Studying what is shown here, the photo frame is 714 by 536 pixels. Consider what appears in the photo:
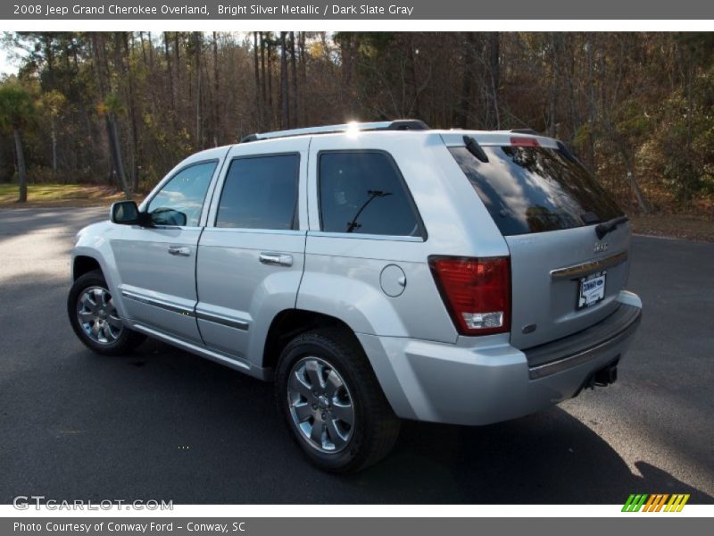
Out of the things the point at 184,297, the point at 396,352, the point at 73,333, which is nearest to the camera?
the point at 396,352

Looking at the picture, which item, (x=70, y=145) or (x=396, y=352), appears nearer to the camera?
(x=396, y=352)

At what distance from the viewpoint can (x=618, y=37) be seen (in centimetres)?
1717

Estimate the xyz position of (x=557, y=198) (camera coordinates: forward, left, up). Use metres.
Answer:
(3.13, -1.11, 0.38)

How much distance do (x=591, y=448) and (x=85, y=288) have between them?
4359mm

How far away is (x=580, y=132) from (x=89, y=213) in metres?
18.1

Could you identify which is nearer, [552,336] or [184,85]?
[552,336]

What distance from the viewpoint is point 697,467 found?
3.13m

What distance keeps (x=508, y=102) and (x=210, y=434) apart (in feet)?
70.1

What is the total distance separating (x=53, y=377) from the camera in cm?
458

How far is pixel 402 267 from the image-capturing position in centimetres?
273

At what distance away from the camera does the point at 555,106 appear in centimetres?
1903

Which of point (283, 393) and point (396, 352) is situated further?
point (283, 393)

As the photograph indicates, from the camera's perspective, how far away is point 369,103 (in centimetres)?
2533

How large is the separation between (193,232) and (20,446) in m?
1.70

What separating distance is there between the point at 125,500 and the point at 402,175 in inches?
87.1

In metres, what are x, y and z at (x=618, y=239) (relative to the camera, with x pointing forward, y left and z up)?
(3.41, -1.58, 0.17)

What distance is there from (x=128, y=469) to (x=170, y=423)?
1.91 ft

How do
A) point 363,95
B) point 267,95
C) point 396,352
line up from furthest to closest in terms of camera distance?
1. point 267,95
2. point 363,95
3. point 396,352

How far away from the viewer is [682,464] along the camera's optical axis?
3.18 m

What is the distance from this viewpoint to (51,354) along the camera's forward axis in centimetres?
516

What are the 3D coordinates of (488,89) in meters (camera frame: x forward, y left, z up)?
(20.59, -4.81, 6.51)

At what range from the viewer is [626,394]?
4.15m
